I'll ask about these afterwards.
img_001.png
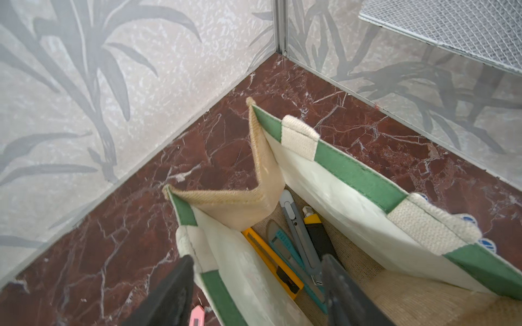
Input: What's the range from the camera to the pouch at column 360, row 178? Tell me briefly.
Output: Maybe 0.154 m.
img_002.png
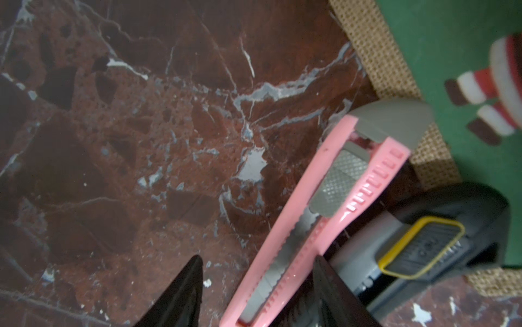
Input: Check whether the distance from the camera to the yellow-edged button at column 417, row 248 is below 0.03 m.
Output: no
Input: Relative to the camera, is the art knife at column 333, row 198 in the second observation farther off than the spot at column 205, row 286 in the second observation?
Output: no
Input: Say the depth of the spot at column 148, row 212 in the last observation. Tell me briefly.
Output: Depth: 0.117 m.
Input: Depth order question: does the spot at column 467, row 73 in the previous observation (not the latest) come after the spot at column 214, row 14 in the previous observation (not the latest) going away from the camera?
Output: no
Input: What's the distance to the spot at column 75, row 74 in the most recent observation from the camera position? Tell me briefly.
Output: Looks like 0.112 m.
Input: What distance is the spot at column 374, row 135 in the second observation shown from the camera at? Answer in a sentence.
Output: I'd estimate 0.081 m.
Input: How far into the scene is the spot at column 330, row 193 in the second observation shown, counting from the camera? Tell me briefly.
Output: Roughly 0.088 m from the viewpoint.
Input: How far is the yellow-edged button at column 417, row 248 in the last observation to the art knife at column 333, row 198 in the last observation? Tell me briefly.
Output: Roughly 0.038 m in a straight line.
